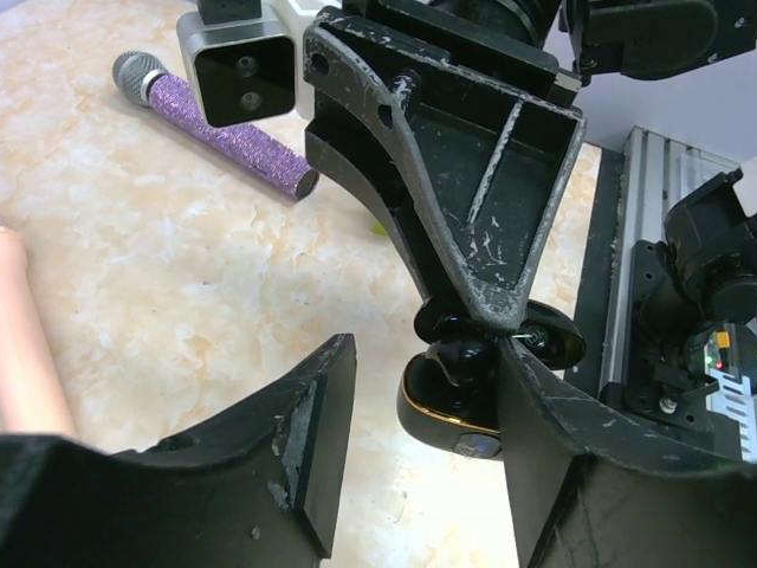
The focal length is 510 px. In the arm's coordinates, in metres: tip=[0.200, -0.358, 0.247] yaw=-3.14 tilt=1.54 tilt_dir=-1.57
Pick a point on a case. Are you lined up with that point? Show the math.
Case: pixel (446, 408)
Going straight down, the gripper lands at: (366, 536)
Offset right in the image: about 0.009 m
Offset up in the image: about -0.014 m, after correcting for the viewing angle (in raw pixels, the point is above the landing spot)
Image right, in the arm's axes = (cos(yaw), sin(yaw)) = (cos(-3.14), sin(-3.14)) = (-1.000, -0.002)
Image up, in the arm's axes = (-sin(yaw), cos(yaw)) = (0.002, -1.000)
Move = offset right * image right + offset up * image up = 0.009 * (-1.000, -0.002) + (-0.014) * (0.002, -1.000) = (-0.009, 0.014) m
Target = tip + move = (0.200, -0.358) + (-0.009, 0.014) = (0.191, -0.344) m
Length of the move = sqrt((-0.009)^2 + 0.014^2) = 0.017 m
Lined up (within 0.02 m)? 0.017 < 0.02, so yes
